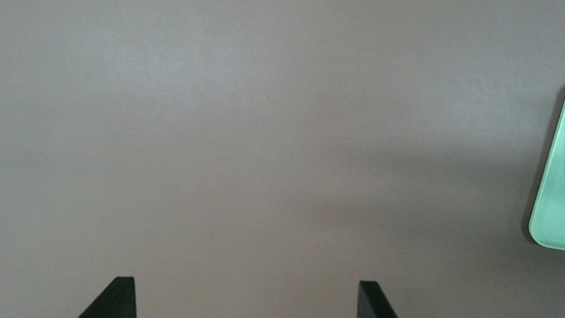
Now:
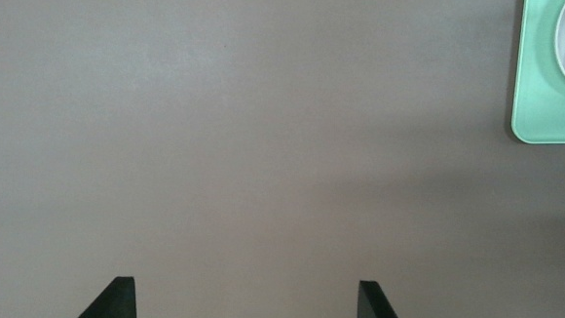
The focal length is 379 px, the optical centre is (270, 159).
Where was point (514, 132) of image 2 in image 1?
[530, 232]
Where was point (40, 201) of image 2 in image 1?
[54, 208]
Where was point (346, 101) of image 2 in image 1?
[374, 172]
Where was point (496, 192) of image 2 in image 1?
[502, 286]
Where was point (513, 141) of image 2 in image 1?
[527, 240]
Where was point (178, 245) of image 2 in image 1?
[182, 278]
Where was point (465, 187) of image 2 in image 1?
[473, 275]
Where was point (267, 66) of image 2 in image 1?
[305, 124]
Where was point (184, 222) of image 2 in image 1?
[193, 257]
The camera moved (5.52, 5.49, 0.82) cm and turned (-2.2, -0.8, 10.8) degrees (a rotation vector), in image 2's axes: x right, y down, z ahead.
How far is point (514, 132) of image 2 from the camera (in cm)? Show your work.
In image 1: (530, 232)
Lens distortion: small
Without the rotation = (530, 232) rotated by (2.2, 0.8, -10.8) degrees = (545, 167)
Disparity in y = 167 - 132 = 35 px
Pixels from centre = 167 - 159 = 8 px
Depth = (focal length * move down - pixels from centre * move ahead) / disparity = (379 * 5.49 - 8 * 0.82) / 35 = (2080.71 - 6.56) / 35 = 2074.15 / 35 = 59.3 cm
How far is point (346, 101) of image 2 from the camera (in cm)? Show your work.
In image 1: (374, 172)
Lens distortion: small
Without the rotation = (374, 172) rotated by (2.2, 0.8, -10.8) degrees = (379, 137)
Disparity in y = 137 - 101 = 36 px
Pixels from centre = 137 - 159 = -22 px
Depth = (focal length * move down - pixels from centre * move ahead) / disparity = (379 * 5.49 - (-22) * 0.82) / 36 = (2080.71 - (-18.04)) / 36 = 2098.75 / 36 = 58.3 cm
